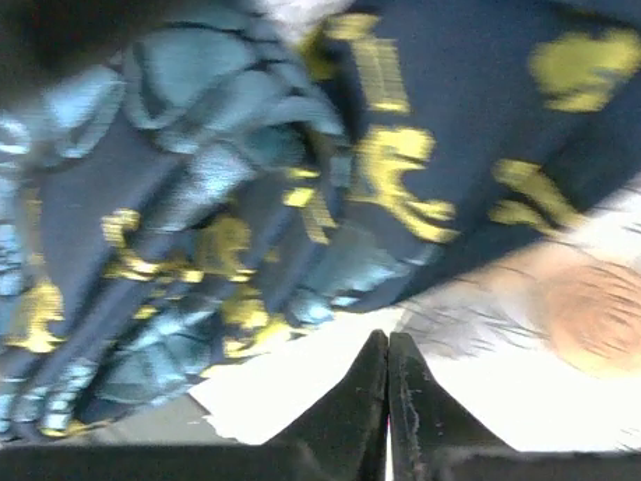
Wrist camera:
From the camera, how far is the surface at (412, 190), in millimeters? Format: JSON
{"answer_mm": 116}
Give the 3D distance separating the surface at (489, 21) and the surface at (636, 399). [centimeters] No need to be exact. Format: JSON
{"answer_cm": 8}
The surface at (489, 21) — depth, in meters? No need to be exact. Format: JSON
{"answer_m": 0.10}
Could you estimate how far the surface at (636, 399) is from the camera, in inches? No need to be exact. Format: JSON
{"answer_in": 5}
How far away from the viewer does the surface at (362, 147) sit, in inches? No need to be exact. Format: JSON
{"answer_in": 5}
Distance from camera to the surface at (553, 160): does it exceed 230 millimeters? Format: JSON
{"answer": false}
